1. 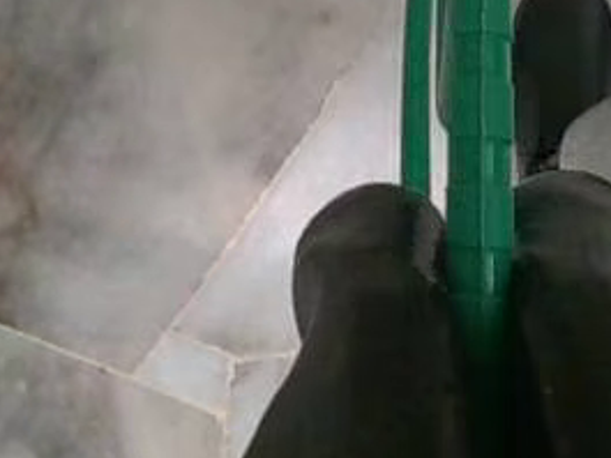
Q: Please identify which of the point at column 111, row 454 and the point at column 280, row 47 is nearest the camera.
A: The point at column 280, row 47
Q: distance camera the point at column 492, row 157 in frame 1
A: About 7.8 centimeters
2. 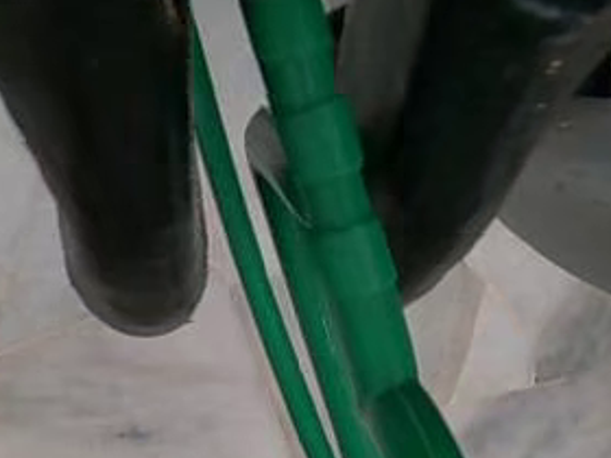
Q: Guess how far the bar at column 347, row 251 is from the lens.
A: About 7.5 centimeters
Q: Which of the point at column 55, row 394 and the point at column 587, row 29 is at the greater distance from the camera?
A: The point at column 55, row 394
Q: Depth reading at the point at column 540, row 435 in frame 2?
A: About 105.5 centimeters
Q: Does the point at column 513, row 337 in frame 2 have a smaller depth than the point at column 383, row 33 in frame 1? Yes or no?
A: No
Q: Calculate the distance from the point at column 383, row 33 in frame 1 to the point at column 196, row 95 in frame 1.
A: About 13.5 centimeters
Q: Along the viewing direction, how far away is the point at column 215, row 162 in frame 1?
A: About 64.7 centimeters
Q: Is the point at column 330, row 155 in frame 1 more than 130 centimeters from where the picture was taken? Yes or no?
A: No
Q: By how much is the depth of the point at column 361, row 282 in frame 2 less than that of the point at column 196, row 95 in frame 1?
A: 56.3 centimeters
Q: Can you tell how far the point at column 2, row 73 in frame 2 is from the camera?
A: About 6.1 centimeters
